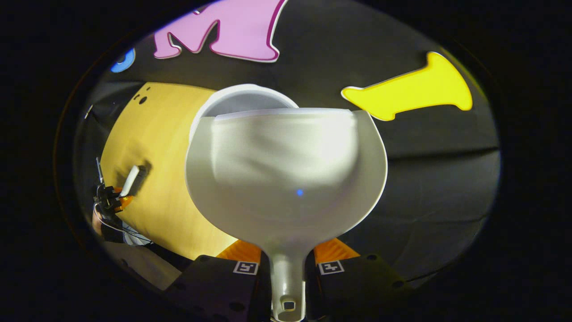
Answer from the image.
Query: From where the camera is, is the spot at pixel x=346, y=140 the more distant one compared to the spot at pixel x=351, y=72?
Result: no
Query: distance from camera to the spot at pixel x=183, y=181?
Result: about 42.7 cm
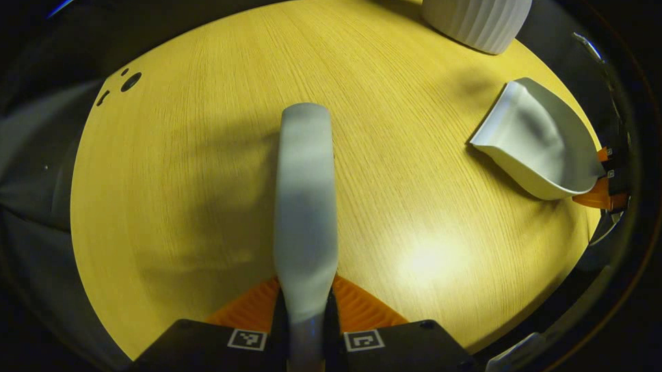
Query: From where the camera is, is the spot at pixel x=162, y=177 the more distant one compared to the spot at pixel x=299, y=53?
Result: no
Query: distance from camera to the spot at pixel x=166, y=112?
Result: about 17.8 cm
